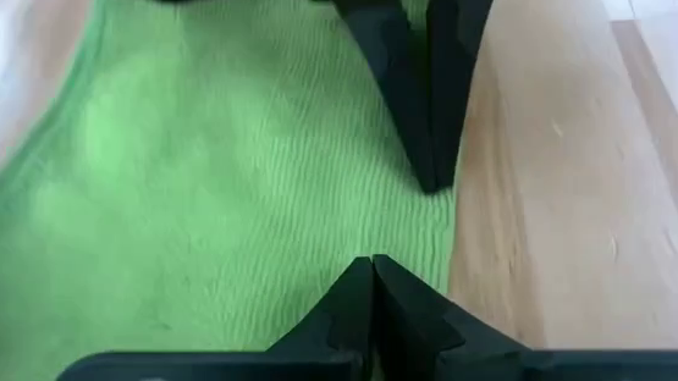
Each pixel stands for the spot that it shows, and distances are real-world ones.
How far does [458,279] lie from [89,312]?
0.112 meters

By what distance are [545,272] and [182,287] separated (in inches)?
4.20

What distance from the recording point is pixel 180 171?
0.137 meters

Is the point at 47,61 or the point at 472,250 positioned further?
the point at 47,61

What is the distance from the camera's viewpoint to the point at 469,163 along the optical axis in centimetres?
12.9

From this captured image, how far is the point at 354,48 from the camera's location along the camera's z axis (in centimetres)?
15.2

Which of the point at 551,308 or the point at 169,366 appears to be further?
the point at 551,308

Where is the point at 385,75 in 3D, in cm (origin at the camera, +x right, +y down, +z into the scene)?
(1.3, -3.3, 11.6)

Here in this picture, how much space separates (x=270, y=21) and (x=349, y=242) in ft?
0.328

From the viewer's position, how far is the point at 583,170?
0.408 ft

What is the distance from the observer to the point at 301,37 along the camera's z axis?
0.158 meters

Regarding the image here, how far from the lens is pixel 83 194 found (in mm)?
136

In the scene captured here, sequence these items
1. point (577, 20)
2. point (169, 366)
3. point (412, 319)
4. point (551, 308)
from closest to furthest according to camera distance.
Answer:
point (169, 366) → point (412, 319) → point (551, 308) → point (577, 20)

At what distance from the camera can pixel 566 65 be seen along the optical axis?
0.143 metres

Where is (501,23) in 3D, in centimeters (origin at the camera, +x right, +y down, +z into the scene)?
(6.2, -6.4, 15.5)

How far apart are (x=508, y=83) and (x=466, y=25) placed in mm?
42

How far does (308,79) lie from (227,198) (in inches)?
2.11

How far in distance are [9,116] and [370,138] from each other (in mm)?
151

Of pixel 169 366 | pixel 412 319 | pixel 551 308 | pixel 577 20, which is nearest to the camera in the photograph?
pixel 169 366

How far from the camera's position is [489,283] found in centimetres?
11.2

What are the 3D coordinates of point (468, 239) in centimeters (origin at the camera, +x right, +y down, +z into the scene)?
(3.8, 1.5, 11.8)

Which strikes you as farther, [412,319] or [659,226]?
[659,226]

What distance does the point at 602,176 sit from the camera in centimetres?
12.3
